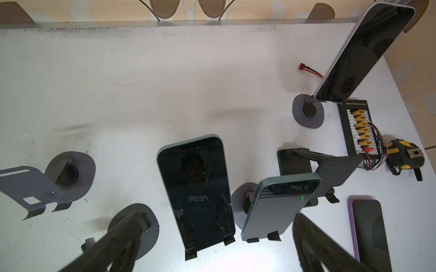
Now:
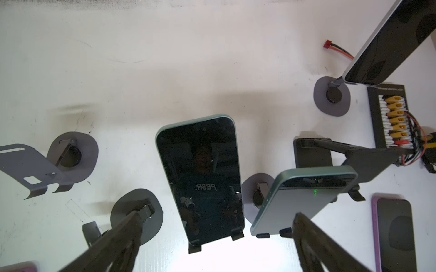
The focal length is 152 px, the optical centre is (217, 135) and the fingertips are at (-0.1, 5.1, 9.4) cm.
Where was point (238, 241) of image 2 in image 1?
[230, 246]
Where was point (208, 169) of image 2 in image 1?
[201, 181]
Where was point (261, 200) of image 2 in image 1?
[249, 206]
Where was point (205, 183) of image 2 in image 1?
[198, 195]
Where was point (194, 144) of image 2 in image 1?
[186, 159]
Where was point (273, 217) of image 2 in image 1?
[260, 222]
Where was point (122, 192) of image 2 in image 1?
[118, 208]
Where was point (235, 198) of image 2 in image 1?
[227, 207]
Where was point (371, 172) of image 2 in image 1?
[340, 177]
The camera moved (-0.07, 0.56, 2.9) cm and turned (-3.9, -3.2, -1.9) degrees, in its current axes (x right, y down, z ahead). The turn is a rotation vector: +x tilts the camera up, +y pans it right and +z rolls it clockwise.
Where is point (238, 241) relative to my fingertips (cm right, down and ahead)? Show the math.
Match in image 1: (230, 246)
Lens distortion: small
Without the rotation = (230, 246) rotated by (3.9, 3.2, 1.9) degrees = (234, 232)
Shift in y = 232 - 241 = -9 px, too small to triangulate
Depth ≈ 26.6 cm
Right of the camera ≈ 3.6 cm
Down from the camera ≈ 17.3 cm
Offset = (right, down, depth) - fingertips = (3.6, 17.3, 26.6) - (-0.1, 5.1, 9.4) = (3.7, 12.2, 17.2) cm
Between the fingers? no
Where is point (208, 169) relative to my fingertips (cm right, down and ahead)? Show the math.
Match in image 1: (201, 181)
Lens distortion: small
Without the rotation = (201, 181) rotated by (3.9, 3.2, 1.9) degrees = (208, 169)
Shift in x = 208 - 208 = 0 px, too small to triangulate
Depth ≈ 14.8 cm
Right of the camera ≈ -0.9 cm
Down from the camera ≈ 3.1 cm
Offset = (right, down, depth) - fingertips = (-0.9, 3.1, 14.8) - (-0.1, 5.1, 9.4) = (-0.8, -2.0, 5.4) cm
Between the fingers? no
